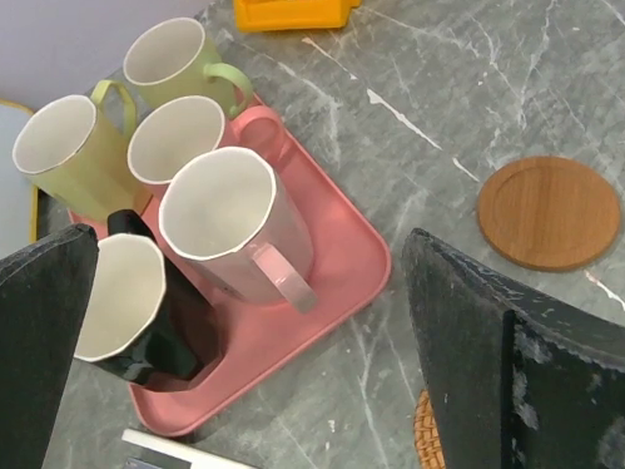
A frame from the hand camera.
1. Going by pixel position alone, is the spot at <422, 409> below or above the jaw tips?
Below.
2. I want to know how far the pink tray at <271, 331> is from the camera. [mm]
Approximately 402 mm.
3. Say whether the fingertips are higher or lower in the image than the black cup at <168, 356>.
Higher.
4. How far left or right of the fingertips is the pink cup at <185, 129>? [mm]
Left: 62 mm.
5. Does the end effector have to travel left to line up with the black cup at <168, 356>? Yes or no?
Yes.
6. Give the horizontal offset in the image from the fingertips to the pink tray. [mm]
Right: 8 mm.
